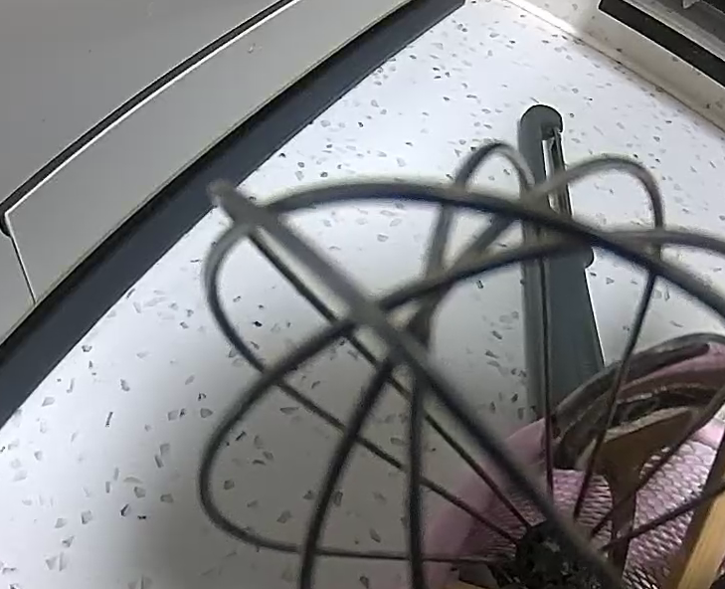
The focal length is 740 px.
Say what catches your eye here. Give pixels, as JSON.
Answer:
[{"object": "whisk", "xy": [471, 383]}]

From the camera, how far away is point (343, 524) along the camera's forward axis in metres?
0.196

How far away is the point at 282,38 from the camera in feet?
0.770

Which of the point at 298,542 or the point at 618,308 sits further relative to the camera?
the point at 618,308

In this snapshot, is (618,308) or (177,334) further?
(618,308)

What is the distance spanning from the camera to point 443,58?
32.1 cm

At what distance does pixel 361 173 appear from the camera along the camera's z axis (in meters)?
0.271

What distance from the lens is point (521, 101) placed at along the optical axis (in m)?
0.313

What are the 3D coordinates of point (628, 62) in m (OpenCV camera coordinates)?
(0.129, -0.122, 0.346)

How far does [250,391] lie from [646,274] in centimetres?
14.9

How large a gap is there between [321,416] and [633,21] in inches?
8.48

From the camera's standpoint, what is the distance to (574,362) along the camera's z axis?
0.220 meters

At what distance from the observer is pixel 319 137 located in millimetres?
278

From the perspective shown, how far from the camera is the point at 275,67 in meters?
0.244

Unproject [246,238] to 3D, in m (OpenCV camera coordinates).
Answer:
(-0.038, -0.019, 0.243)

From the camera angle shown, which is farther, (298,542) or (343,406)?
(343,406)

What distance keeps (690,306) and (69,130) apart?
0.721 ft

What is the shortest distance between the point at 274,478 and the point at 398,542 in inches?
1.52
